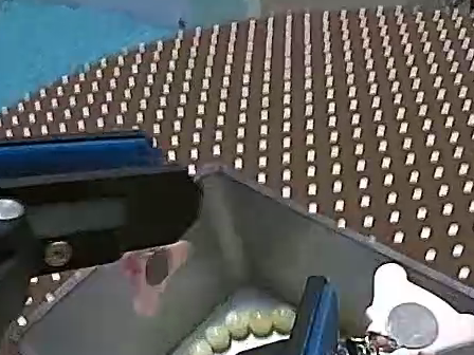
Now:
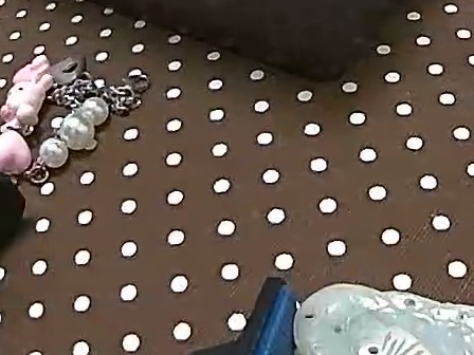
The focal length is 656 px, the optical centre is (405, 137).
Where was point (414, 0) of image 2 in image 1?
out of view
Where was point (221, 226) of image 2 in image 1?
out of view
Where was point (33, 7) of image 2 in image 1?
out of view
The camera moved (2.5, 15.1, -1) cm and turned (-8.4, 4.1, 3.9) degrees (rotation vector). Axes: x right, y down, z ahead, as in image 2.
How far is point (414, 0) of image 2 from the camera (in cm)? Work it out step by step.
Same point in image 1: out of view, so can't triangulate
Depth ≈ 20.0 cm
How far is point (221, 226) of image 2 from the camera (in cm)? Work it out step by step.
Same point in image 1: out of view, so can't triangulate
Depth ≈ 14.6 cm
